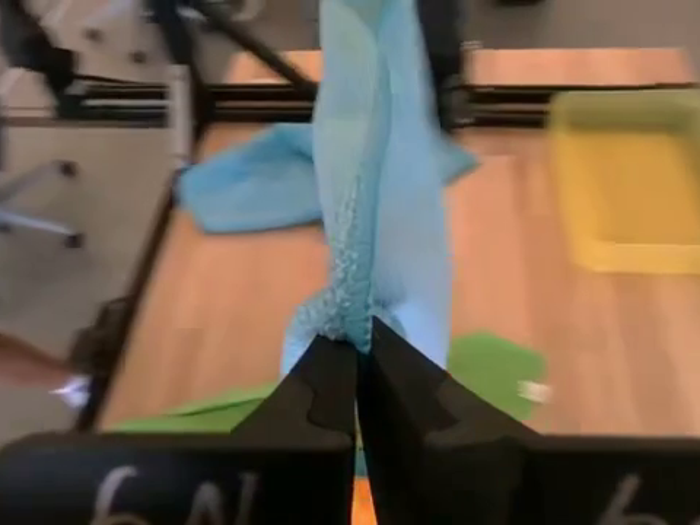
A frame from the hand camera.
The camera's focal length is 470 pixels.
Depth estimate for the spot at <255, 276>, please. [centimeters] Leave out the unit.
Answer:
61.0
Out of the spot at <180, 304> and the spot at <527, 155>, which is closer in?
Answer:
spot at <180, 304>
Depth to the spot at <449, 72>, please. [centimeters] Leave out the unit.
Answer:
66.1
